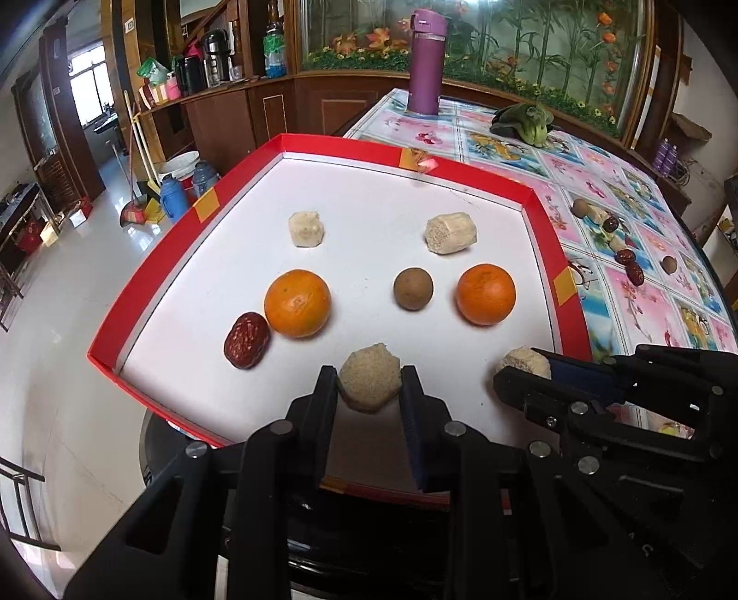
1. I'd like to know which is nearer the camera: the red-rimmed tray @ [152, 277] or the purple flask @ [428, 69]. Format: JSON
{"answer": "red-rimmed tray"}
2. If I'm looking through this camera, how far away is the leafy green vegetable @ [524, 121] (inches)? Format: JSON
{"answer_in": 14.3}
3. Which has more distance from the camera: the spot at pixel [303, 404] or the spot at pixel [502, 380]? Format: JSON
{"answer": "spot at pixel [502, 380]"}
4. Please identify which of the spot at pixel [137, 260] and the spot at pixel [292, 428] is nearest the camera. Format: JSON
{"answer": "spot at pixel [292, 428]"}
5. Figure out whether the spot at pixel [486, 297] or the spot at pixel [420, 256] is nearer the camera. Format: JSON
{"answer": "spot at pixel [486, 297]"}
6. I want to know how far the spot at pixel [486, 297] is from the red-rimmed tray @ [152, 277]. Report lengths in inches. Format: JSON
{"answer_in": 7.6}
